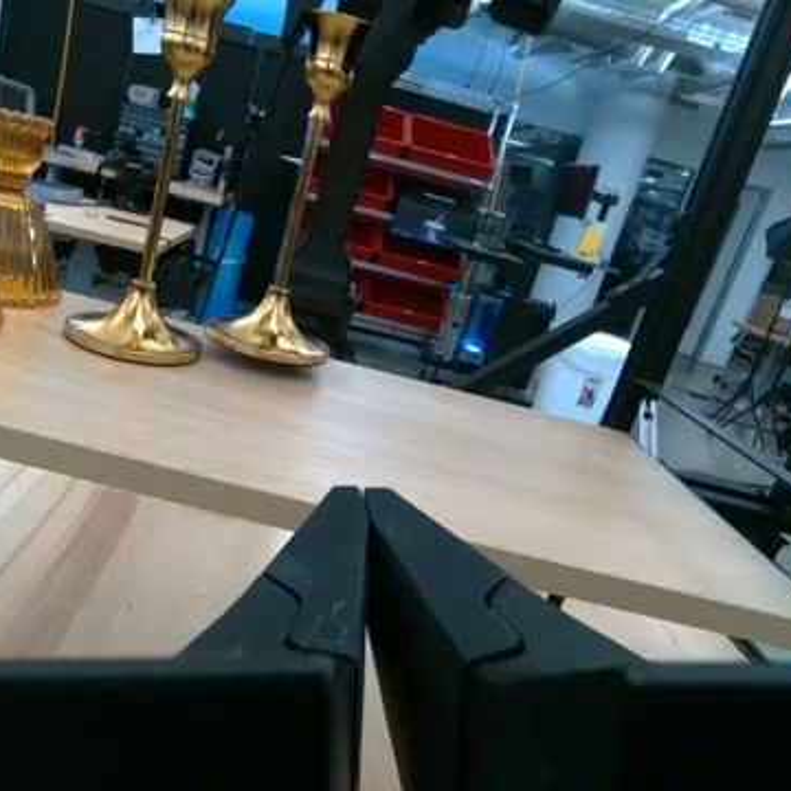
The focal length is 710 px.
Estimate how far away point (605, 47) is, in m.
3.575
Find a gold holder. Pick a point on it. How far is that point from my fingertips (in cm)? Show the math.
Where the fingertips would meet: at (366, 526), depth ≈ 11.0 cm
Gold holder: at (9, 212), depth ≈ 35.5 cm
Ahead = object depth − fingertip depth = 35.5 − 11.0 = 24.5 cm
Right of the fingertips ≈ -15.6 cm
Down from the fingertips ≈ -11.4 cm
Distance = √(ahead² + right² + down²) = √(24.5² + (-15.6)² + (-11.4)²) = 31.2 cm
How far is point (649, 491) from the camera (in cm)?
33.2
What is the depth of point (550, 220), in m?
3.850
